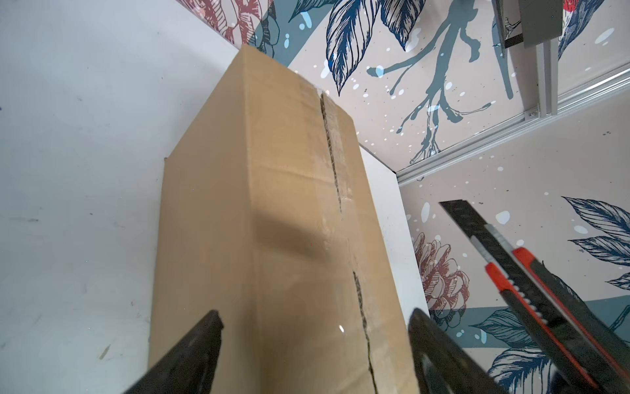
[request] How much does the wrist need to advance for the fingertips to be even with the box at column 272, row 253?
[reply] 2.2 cm.
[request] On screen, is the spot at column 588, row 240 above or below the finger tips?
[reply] Above.
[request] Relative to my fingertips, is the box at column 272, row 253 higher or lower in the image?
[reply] Higher.
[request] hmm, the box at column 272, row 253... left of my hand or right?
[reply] Left.
